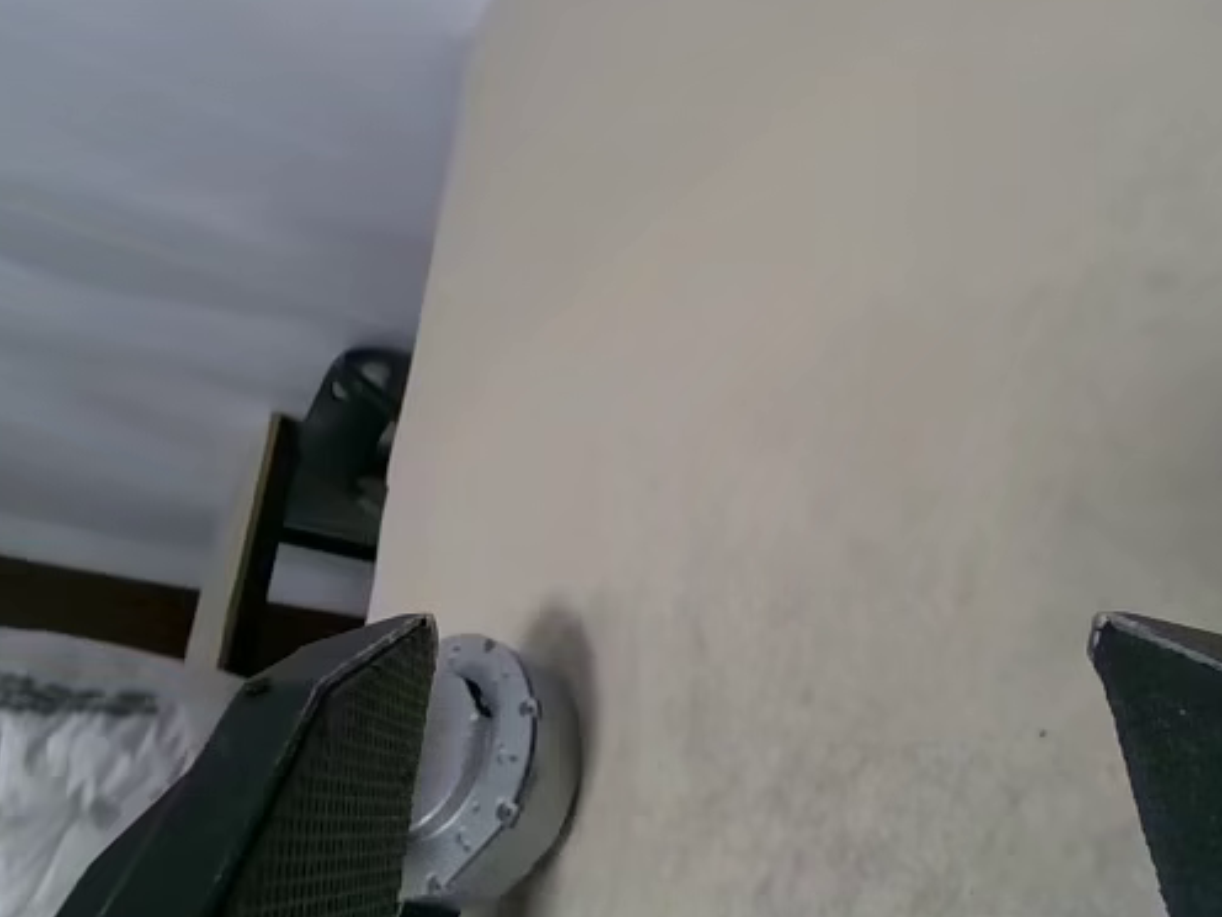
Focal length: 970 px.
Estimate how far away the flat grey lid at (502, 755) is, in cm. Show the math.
Physical size ≈ 8.3 cm
Edges: (479, 904), (518, 653)
Size in pixels = sqrt((518 - 479)^2 + (904 - 653)^2) = 254 px
Depth = focal length * physical size / size in pixels = 970 * 8.3 / 254 = 31.7 cm
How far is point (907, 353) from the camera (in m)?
0.23
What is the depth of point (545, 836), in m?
0.32
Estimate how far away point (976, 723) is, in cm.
18.9
